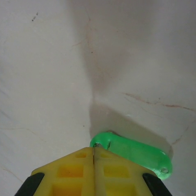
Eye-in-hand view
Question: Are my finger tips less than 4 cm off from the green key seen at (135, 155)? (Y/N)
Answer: Y

